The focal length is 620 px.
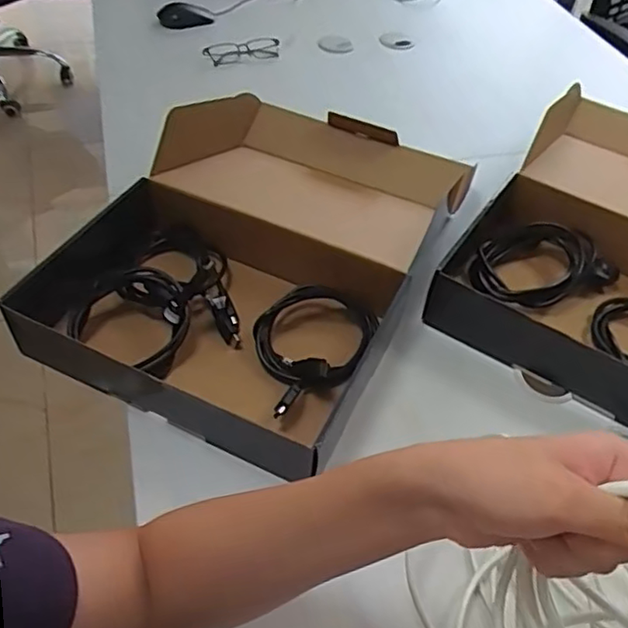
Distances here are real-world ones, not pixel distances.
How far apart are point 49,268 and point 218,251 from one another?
189mm

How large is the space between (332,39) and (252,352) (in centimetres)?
74.1

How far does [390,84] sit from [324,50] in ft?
0.461

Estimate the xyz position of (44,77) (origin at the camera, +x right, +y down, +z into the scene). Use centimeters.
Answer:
(-109.6, -96.3, 251.9)

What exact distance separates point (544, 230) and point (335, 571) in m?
0.546

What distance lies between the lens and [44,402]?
57.50 inches

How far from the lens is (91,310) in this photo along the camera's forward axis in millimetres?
671

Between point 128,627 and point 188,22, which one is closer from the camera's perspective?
point 128,627

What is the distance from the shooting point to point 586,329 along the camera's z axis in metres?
0.711

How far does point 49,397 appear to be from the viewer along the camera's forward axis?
1.454 m

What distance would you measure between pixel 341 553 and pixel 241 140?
26.16 inches

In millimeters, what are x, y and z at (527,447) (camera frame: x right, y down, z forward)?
(103, 65, 299)

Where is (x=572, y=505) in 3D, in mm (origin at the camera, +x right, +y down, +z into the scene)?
(113, 84, 270)

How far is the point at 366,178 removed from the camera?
881 mm

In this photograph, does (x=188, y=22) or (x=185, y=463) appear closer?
(x=185, y=463)

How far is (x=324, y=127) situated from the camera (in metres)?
0.897

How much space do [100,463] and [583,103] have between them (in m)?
1.189

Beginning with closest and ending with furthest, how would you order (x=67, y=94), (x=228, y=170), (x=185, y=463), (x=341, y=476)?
(x=341, y=476), (x=185, y=463), (x=228, y=170), (x=67, y=94)

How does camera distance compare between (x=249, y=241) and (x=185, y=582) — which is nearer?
(x=185, y=582)

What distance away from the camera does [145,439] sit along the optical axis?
582 millimetres

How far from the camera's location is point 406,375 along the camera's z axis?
0.683m

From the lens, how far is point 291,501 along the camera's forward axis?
0.374m

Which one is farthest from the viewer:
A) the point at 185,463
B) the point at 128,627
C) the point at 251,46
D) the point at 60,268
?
the point at 251,46
